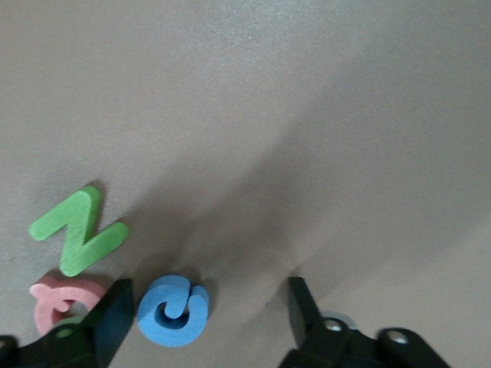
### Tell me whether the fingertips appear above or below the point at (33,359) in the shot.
Above.

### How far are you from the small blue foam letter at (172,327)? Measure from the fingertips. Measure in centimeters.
2.9 centimeters.

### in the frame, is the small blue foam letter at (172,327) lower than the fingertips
Yes.

